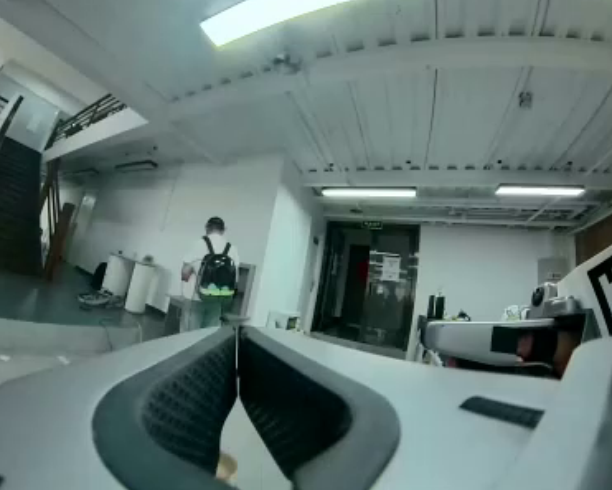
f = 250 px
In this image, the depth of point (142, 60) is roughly 176 cm.
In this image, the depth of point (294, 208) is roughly 404 cm.
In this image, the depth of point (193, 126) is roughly 301 cm.
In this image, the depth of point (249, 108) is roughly 262 cm.
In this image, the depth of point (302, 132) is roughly 311 cm.
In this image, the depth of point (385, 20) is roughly 148 cm.
